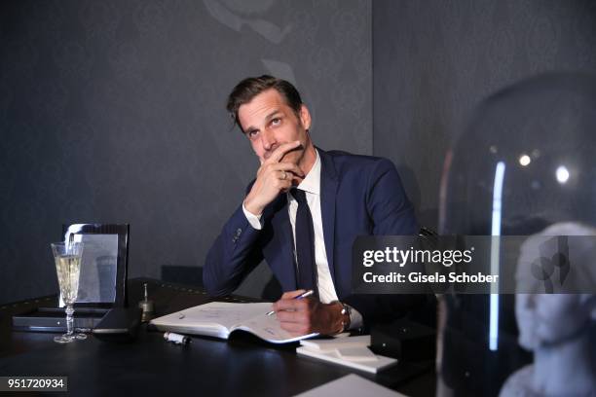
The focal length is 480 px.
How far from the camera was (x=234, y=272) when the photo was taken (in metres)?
1.55

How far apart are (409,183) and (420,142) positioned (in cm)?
24

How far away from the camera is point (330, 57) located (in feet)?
9.13

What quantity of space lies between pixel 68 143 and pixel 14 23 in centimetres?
80

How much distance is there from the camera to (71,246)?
113cm

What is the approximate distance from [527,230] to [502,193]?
0.06m

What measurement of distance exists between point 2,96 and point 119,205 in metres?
0.98

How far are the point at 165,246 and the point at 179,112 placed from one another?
0.83 metres

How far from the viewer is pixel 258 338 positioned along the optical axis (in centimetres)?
102

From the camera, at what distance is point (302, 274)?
1559 mm

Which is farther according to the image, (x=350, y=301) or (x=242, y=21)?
(x=242, y=21)

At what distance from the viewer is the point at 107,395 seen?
0.75 metres

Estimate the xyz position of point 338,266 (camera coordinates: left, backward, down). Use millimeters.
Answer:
(-130, -1561, 218)

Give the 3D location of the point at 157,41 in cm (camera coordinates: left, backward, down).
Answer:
(85, -294, -95)

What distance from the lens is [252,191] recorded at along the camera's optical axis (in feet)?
5.02

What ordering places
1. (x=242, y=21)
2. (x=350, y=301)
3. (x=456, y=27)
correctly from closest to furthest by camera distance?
(x=350, y=301) < (x=456, y=27) < (x=242, y=21)

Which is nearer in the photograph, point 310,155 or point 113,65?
point 310,155

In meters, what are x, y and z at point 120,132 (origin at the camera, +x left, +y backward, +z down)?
(1.09, -2.97, -0.40)

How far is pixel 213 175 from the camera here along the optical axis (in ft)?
9.63

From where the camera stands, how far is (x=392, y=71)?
2.49 meters

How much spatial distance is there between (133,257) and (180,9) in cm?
155

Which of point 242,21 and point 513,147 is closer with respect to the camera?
point 513,147

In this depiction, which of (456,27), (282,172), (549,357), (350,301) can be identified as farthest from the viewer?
(456,27)
